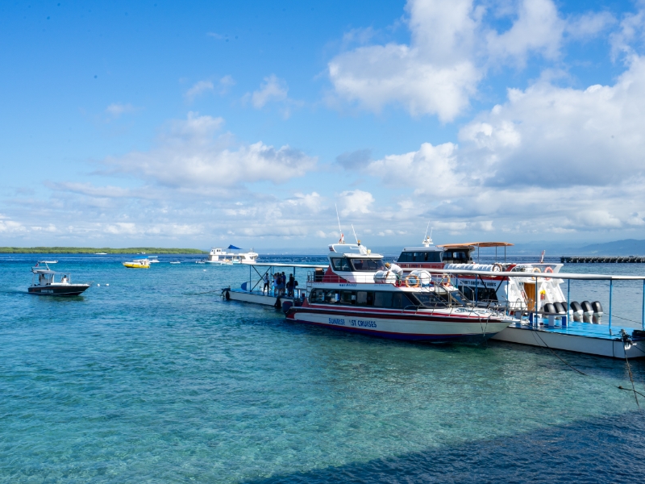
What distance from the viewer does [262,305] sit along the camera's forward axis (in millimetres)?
35500

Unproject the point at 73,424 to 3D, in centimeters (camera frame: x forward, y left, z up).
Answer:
(1166, 597, -440)

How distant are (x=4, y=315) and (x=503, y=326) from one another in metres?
29.9

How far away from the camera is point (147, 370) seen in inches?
658

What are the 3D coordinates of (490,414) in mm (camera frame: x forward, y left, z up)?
(12224, -4311, -4421)

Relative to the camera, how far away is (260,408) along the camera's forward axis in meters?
12.8

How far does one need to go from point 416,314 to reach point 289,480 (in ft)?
43.0

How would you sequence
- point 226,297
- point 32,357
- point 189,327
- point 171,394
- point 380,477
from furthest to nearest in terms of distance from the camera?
1. point 226,297
2. point 189,327
3. point 32,357
4. point 171,394
5. point 380,477

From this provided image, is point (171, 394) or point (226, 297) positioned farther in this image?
point (226, 297)

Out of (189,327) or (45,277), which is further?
(45,277)

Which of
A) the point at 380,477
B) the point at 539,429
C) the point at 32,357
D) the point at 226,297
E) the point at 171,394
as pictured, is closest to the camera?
the point at 380,477

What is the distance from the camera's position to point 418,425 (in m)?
11.5

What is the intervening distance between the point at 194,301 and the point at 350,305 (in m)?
19.3

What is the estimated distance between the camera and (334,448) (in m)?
10.4

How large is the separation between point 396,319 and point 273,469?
13182mm

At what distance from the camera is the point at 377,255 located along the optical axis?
2555 centimetres

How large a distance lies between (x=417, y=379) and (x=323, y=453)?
620 cm

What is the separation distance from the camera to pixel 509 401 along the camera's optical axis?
13261 mm

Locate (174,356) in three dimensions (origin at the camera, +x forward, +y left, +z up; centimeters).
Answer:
(1885, 577, -449)

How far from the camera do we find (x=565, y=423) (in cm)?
1159

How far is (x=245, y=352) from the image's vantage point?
64.4 feet

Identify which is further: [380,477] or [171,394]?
[171,394]

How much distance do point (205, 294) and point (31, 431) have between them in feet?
115
